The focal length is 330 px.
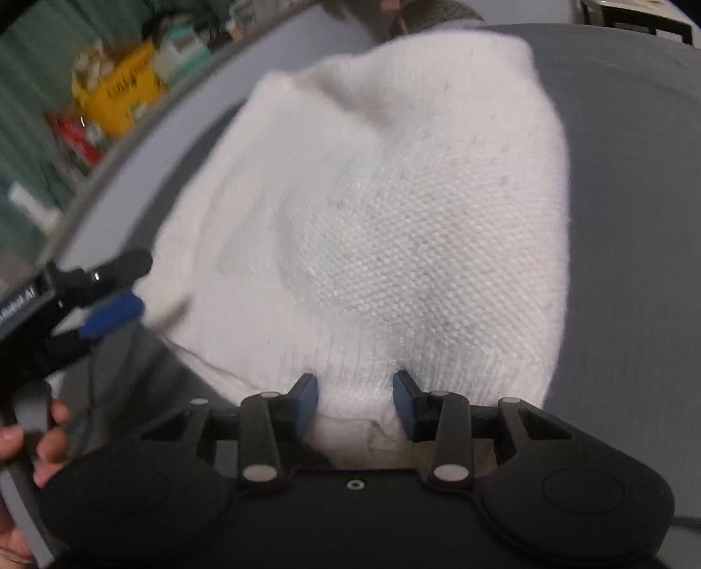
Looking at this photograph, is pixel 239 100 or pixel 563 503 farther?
pixel 239 100

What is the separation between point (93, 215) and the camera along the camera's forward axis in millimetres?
474

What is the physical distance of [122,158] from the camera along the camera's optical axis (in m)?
0.497

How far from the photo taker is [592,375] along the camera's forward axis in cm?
11.4

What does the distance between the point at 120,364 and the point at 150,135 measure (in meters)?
0.510

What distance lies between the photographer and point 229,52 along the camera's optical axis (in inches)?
25.43

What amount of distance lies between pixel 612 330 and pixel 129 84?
4.210 ft

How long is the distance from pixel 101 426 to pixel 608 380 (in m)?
0.519

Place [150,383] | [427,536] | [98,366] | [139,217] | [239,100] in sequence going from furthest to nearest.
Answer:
[239,100], [139,217], [98,366], [150,383], [427,536]

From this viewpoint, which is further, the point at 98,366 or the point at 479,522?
the point at 98,366

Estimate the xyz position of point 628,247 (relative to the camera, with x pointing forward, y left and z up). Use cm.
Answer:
(12.9, -15.1, 3.0)

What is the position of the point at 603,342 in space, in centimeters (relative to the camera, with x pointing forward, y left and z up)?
(11.8, -11.7, -1.9)

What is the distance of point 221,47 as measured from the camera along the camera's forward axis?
0.876 meters

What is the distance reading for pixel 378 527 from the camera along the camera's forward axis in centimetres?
4.6

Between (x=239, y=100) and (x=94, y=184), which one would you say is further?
(x=239, y=100)

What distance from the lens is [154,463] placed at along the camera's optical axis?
0.178 ft

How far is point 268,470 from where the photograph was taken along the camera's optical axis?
58 millimetres

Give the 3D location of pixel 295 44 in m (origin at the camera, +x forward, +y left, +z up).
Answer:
(0.843, 0.201, 0.885)

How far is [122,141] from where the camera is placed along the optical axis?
1.609ft

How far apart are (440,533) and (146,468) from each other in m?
0.060

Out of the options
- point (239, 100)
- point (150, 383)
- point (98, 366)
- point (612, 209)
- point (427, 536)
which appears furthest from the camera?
point (239, 100)

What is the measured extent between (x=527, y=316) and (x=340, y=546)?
0.099 meters
